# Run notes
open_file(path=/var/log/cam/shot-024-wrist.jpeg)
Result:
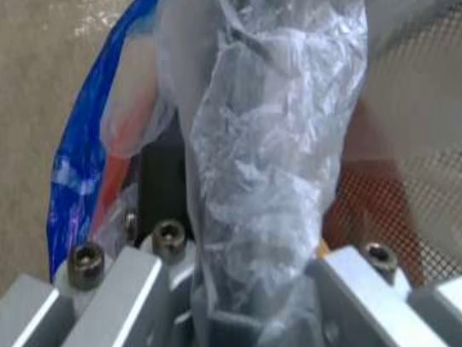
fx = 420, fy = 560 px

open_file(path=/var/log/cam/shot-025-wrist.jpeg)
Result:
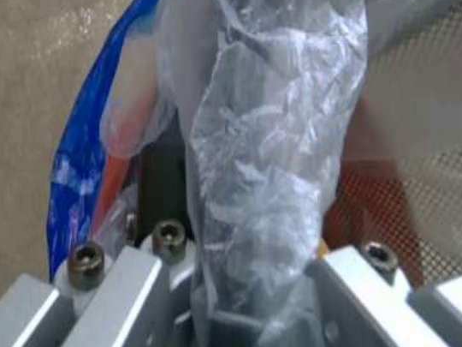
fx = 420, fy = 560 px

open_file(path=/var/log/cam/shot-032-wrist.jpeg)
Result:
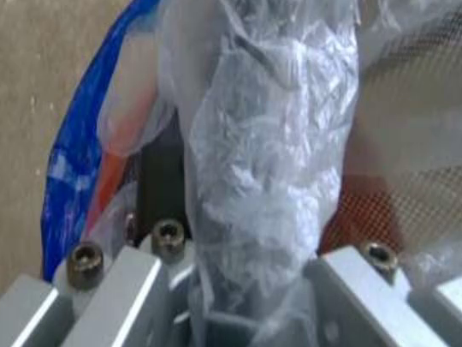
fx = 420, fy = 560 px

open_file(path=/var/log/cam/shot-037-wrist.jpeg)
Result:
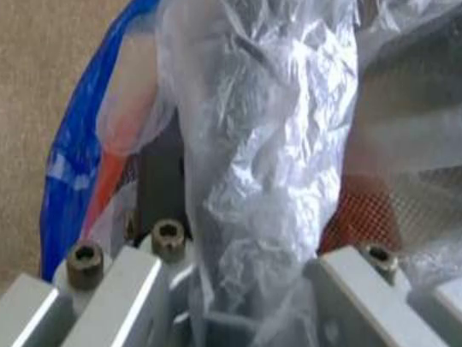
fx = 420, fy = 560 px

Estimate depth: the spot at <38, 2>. 0.534m
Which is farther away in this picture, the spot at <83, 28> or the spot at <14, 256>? the spot at <83, 28>
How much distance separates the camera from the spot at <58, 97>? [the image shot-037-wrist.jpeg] 0.517m
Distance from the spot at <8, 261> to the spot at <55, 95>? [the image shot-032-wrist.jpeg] 0.173m
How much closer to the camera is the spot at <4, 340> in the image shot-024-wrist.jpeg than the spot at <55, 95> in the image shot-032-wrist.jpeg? 0.455m
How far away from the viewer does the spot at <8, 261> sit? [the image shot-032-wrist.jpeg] 0.435m
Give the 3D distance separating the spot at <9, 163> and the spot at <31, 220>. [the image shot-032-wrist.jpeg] 0.058m
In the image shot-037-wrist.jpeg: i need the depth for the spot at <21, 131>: 0.476m
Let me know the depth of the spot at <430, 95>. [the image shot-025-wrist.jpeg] 0.203m
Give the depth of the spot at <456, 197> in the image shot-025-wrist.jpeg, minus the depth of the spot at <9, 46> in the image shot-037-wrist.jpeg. -0.262m
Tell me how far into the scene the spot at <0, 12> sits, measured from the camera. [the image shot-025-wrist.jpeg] 0.524m
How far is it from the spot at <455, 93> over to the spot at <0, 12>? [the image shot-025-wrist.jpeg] 0.540m
